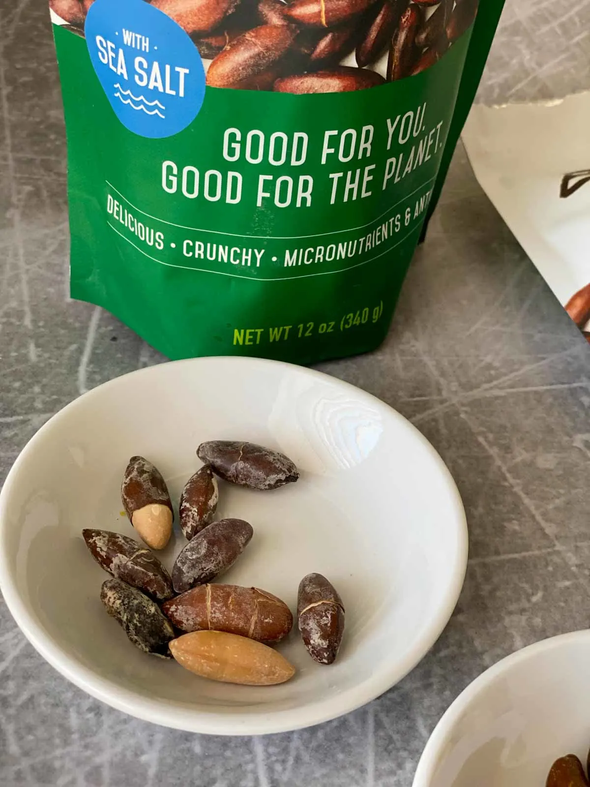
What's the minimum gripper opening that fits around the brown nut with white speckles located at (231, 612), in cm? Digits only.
1.2
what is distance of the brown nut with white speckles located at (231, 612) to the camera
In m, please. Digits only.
0.294
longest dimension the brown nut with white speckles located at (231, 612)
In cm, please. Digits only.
3.1
